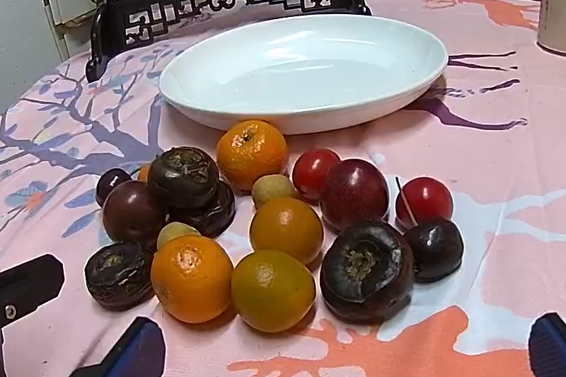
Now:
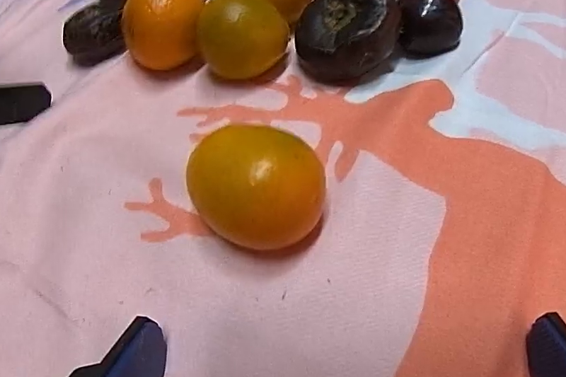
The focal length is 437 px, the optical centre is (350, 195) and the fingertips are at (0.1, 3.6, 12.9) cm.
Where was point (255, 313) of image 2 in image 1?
out of view
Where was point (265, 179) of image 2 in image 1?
out of view
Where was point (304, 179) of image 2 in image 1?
out of view
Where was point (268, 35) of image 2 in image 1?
[302, 294]
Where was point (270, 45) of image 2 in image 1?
[304, 301]
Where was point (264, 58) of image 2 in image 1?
[299, 313]
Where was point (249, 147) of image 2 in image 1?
out of view
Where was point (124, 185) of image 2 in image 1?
out of view
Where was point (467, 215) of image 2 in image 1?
out of view
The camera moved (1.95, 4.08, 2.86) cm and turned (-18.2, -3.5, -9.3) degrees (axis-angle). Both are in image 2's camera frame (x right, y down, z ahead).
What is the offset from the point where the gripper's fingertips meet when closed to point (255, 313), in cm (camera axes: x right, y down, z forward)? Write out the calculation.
In image 1: out of view, so can't triangulate
Depth by eye ≈ 11.4 cm
Right of the camera ≈ -2.6 cm
Down from the camera ≈ 3.2 cm
Offset = (right, down, depth) − fingertips = (-2.6, 3.2, 11.4) − (0.1, 3.6, 12.9) = (-2.7, -0.4, -1.5) cm
Between the fingers? maybe
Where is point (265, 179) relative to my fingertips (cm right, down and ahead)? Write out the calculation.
In image 1: out of view, so can't triangulate
Depth by eye ≈ 10.9 cm
Right of the camera = (x − centre x) × depth / focal length = (265 − 350) × 10.9 / 437 = -2.1 cm
Down from the camera = (y − centre y) × depth / focal length = (179 − 195) × 10.9 / 437 = -0.4 cm
Offset = (right, down, depth) − fingertips = (-2.1, -0.4, 10.9) − (0.1, 3.6, 12.9) = (-2.2, -4.0, -2.0) cm
Between the fingers? no
